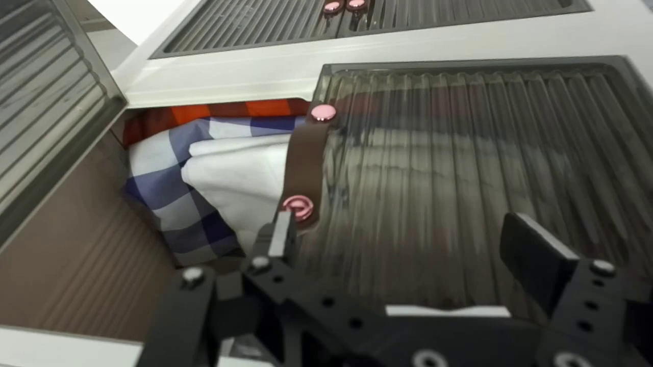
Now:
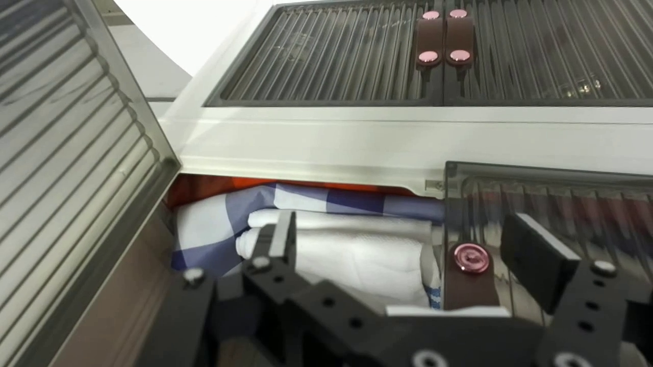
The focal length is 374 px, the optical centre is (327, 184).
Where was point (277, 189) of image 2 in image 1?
[211, 121]
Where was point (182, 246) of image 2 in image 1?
[134, 174]
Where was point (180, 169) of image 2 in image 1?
[127, 105]
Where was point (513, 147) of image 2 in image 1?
[382, 57]
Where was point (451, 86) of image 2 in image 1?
[346, 25]
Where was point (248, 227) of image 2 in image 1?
[190, 156]
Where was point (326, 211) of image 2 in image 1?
[251, 135]
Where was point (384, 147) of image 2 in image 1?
[287, 69]
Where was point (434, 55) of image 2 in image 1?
[337, 4]
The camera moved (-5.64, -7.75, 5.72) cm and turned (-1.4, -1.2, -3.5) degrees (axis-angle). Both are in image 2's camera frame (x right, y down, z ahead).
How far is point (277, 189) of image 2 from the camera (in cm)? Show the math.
In image 1: (211, 121)
Lens distortion: small
Corrected for the turn = (211, 121) rotated by (1.4, 1.2, 3.5) degrees = (223, 105)
Shift in y = 105 - 189 = -84 px
Pixels from centre = 105 - 184 = -79 px
Depth = (focal length * move down - pixels from centre * move ahead) / shift = (374 * (-7.75) - (-79) * 5.72) / (-84) = (-2898.5 - (-451.88)) / (-84) = -2446.62 / (-84) = 29.1 cm
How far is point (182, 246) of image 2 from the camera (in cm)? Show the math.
In image 1: (134, 174)
Lens distortion: small
Corrected for the turn = (134, 174) rotated by (1.4, 1.2, 3.5) degrees = (145, 154)
Shift in y = 154 - 246 = -92 px
Pixels from centre = 154 - 184 = -30 px
Depth = (focal length * move down - pixels from centre * move ahead) / shift = (374 * (-7.75) - (-30) * 5.72) / (-92) = (-2898.5 - (-171.6)) / (-92) = -2726.9 / (-92) = 29.6 cm
